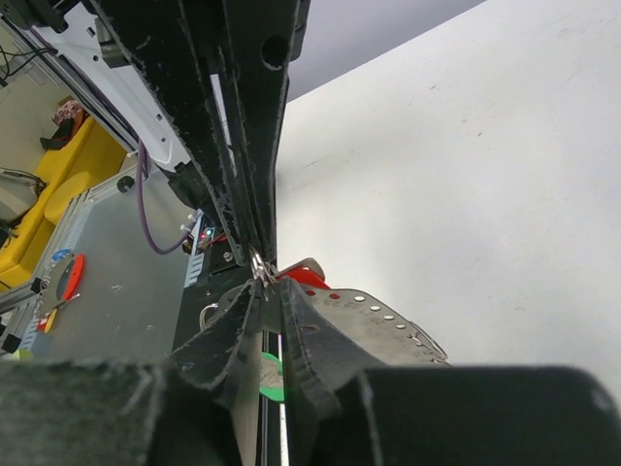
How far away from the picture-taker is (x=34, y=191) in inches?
96.28

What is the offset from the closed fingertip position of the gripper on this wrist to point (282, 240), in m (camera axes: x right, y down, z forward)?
(-0.023, -0.009, 0.399)

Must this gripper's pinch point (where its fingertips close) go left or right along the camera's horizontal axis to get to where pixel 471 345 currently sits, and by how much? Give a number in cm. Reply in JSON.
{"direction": "right", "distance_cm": 14.7}

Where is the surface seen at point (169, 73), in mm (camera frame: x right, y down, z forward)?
(-38, -43, 110)

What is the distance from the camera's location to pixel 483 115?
1.709 ft

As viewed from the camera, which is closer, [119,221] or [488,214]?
[488,214]

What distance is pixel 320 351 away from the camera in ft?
0.270

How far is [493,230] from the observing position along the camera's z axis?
1.368ft

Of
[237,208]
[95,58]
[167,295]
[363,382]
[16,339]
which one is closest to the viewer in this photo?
[363,382]

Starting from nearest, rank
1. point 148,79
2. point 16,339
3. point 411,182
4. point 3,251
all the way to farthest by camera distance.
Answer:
point 148,79 → point 411,182 → point 16,339 → point 3,251

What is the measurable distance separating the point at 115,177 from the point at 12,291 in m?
0.329

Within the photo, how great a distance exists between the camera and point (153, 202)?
2.566 feet

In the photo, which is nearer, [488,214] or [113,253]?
[488,214]

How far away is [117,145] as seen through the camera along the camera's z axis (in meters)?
2.929

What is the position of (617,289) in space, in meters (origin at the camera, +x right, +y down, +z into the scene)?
(0.233, 0.043, 0.337)

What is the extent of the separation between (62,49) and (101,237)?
46.8 centimetres

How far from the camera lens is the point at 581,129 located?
443 millimetres

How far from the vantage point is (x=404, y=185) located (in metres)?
0.509

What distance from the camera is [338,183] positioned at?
569 millimetres

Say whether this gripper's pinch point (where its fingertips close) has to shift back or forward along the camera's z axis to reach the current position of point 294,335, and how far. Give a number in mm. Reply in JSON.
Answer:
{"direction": "back", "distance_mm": 55}

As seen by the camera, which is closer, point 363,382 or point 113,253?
point 363,382

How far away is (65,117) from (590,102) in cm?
352.7

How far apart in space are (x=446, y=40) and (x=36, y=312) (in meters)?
0.839

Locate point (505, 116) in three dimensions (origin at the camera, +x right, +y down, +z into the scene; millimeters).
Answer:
(223, -134, 503)

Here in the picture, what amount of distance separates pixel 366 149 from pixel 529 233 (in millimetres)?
250

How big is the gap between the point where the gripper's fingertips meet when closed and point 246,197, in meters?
0.033

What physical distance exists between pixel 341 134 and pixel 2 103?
10.256 ft
